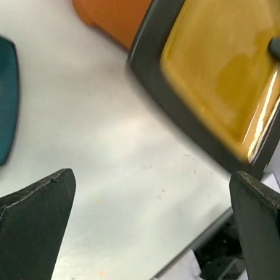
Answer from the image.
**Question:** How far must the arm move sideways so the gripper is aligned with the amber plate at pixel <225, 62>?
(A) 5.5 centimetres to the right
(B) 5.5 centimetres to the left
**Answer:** A

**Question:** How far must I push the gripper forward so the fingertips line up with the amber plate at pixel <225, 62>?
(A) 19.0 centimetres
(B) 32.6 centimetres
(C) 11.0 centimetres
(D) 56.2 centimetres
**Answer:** C

